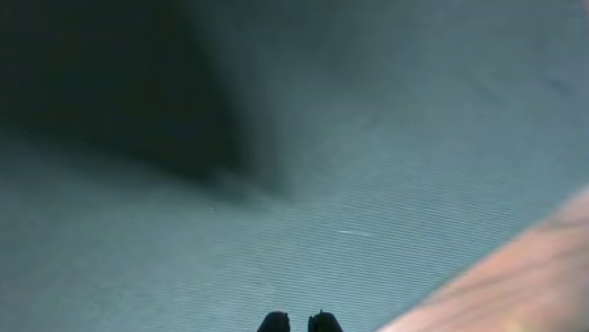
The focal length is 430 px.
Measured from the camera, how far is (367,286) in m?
0.265

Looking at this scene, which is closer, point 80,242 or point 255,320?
point 80,242

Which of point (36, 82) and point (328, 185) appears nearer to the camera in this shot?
point (36, 82)

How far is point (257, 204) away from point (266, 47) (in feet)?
0.261

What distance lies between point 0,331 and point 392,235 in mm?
216

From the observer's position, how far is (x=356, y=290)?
0.263m

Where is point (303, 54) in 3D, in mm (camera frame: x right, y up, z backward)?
(5, 54, -211)

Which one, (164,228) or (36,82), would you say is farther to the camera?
(164,228)

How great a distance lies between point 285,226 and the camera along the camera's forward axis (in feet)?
0.774

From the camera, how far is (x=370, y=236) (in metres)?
0.254

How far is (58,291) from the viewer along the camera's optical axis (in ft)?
0.698

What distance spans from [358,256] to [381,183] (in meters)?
0.048

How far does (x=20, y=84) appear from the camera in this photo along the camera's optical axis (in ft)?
0.595

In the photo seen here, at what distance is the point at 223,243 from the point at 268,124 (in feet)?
0.225

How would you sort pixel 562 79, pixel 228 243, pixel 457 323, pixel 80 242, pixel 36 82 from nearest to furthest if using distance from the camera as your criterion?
pixel 36 82 → pixel 80 242 → pixel 228 243 → pixel 562 79 → pixel 457 323

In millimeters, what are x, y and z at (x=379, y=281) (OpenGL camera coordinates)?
(54, -73, -266)

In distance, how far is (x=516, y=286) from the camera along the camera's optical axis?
305mm

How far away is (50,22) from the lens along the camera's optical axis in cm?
17.8

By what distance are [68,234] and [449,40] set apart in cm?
21.9

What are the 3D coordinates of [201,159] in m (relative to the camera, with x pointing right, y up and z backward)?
(-0.046, 0.003, -0.212)

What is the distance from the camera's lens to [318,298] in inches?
10.12

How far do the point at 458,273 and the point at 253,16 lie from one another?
0.210m

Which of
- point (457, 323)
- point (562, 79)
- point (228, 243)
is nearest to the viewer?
point (228, 243)
